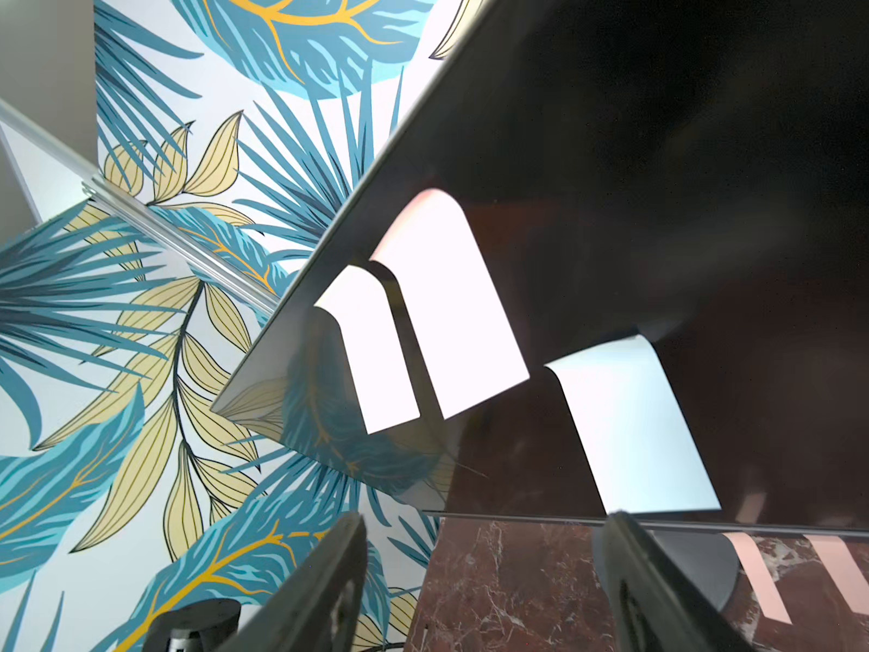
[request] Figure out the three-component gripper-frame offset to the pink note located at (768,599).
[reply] Right: 8.8 inches, then down: 8.8 inches, then forward: 4.2 inches
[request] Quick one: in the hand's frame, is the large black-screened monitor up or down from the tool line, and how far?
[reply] Up: 1.3 inches
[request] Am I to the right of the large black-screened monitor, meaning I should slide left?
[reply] Nope
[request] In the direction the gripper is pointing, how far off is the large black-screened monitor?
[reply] Approximately 2.6 inches
